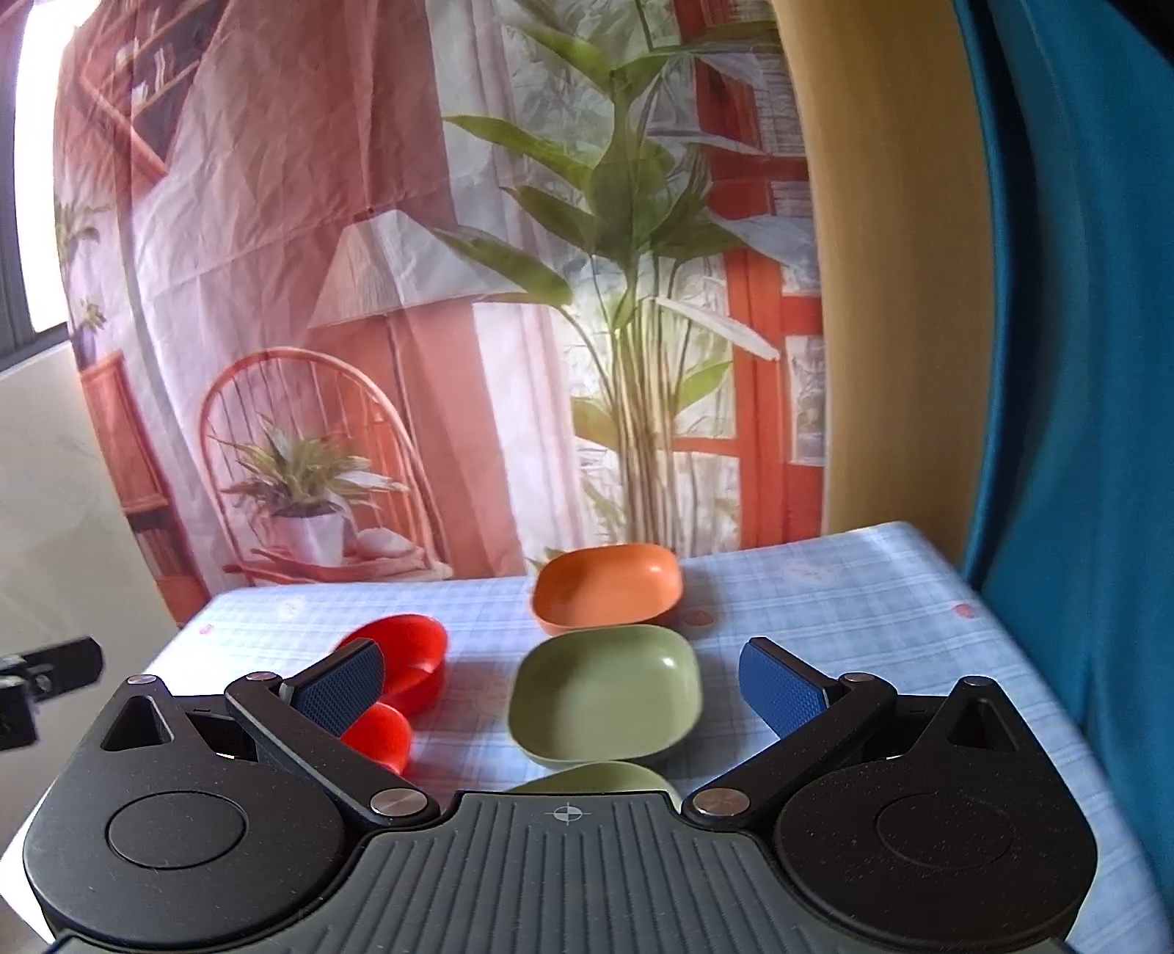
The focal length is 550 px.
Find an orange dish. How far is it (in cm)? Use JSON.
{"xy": [607, 585], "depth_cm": 59.1}
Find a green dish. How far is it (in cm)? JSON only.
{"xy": [606, 696], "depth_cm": 43.9}
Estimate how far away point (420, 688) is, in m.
0.425
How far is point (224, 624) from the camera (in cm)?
62.7
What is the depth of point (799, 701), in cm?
9.8
